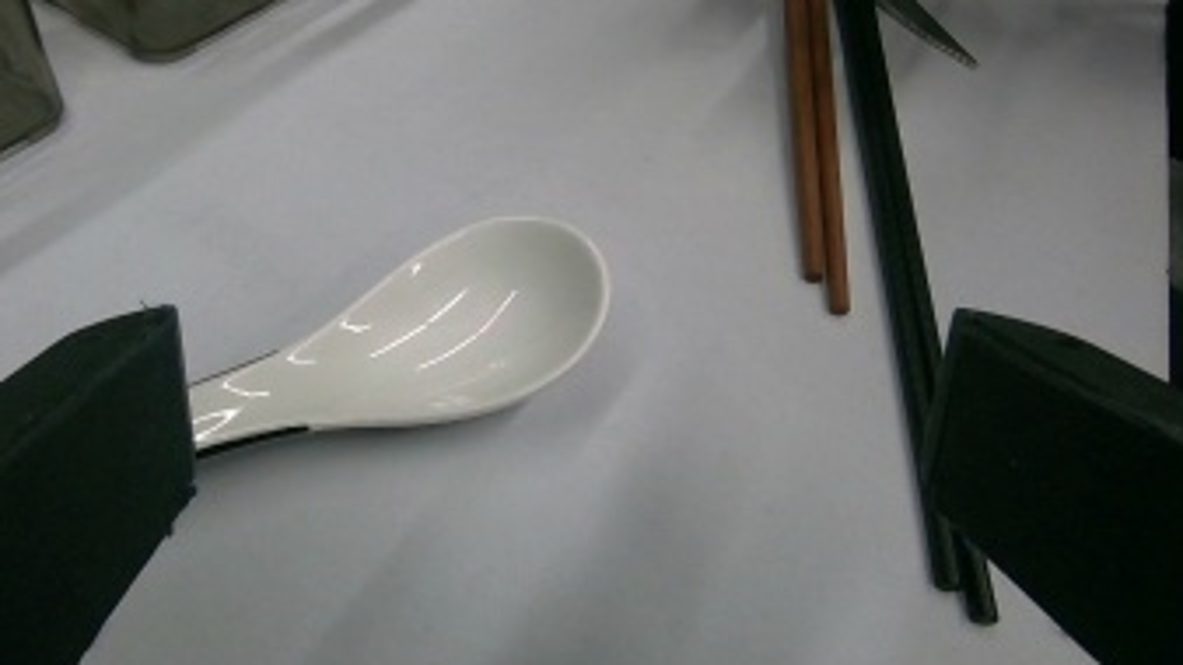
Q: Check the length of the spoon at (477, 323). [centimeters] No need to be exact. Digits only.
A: 7
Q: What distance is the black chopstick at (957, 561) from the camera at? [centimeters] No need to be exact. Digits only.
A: 15
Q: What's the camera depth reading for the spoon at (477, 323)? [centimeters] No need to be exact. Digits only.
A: 16
